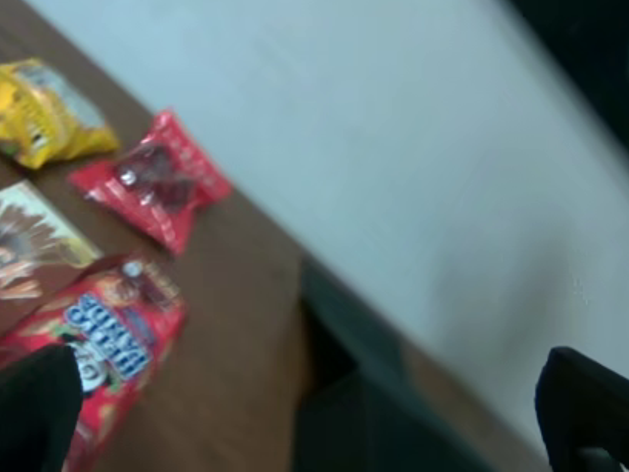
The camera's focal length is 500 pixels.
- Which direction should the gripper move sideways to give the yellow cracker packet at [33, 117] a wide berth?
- right
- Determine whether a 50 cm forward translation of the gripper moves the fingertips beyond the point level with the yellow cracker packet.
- yes
